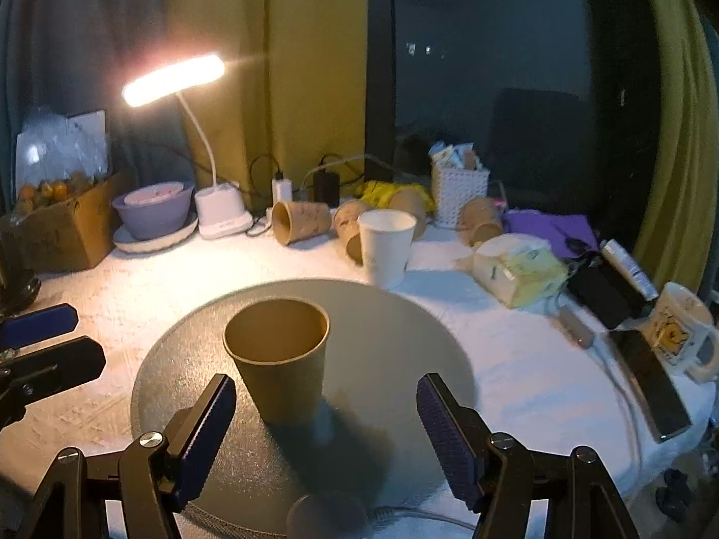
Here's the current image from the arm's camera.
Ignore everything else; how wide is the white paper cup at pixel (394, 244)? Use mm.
58mm

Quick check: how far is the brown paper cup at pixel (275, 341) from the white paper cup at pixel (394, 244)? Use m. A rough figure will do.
0.19m

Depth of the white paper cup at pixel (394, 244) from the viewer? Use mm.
350mm

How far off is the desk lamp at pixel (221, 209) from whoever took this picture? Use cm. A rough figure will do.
55cm

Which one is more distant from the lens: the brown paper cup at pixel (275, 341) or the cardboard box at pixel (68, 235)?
the cardboard box

